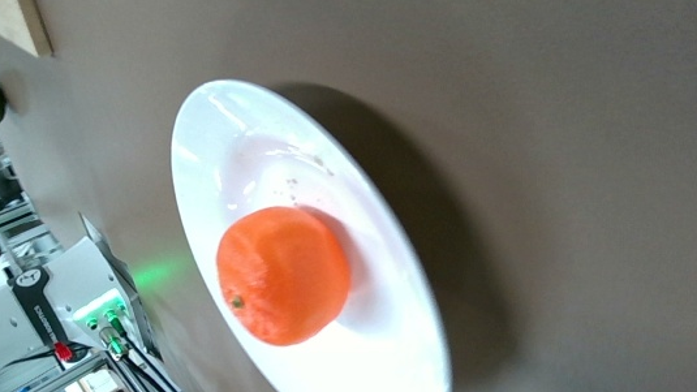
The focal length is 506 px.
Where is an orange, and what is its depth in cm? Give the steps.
Pixel: (283, 276)
Opposite edges: (241, 218), (326, 326)
Span in the image = √((326 - 241)² + (326 - 218)²) = 137 px
Actual span ≈ 6.9 cm
Distance from the camera = focal length × actual span / span in the image = 506 × 6.9 / 137 = 25.5 cm
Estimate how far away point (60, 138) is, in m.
0.70
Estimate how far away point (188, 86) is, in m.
0.33
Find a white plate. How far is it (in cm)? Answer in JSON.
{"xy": [385, 387], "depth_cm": 25.8}
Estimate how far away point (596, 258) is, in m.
0.16
